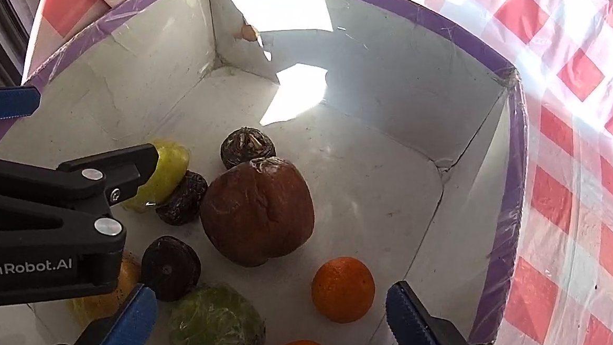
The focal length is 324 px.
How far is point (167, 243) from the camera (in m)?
0.20
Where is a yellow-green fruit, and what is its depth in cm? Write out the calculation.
Position in the image: (166, 169)
Endpoints: (144, 208), (176, 143)
Span in pixels = sqrt((176 - 144)^2 + (208 - 143)^2) = 72 px
True span ≈ 5.0 cm
Distance = focal length * true span / span in pixels = 324 * 5.0 / 72 = 22.5 cm
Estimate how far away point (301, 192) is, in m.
0.18
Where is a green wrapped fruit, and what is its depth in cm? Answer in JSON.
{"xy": [217, 332], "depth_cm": 16.4}
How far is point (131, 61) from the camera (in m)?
0.21
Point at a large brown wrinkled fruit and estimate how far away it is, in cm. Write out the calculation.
Position in the image: (258, 214)
Endpoints: (205, 231), (309, 192)
Span in pixels = sqrt((309 - 205)^2 + (231 - 192)^2) = 111 px
True span ≈ 6.4 cm
Distance = focal length * true span / span in pixels = 324 * 6.4 / 111 = 18.7 cm
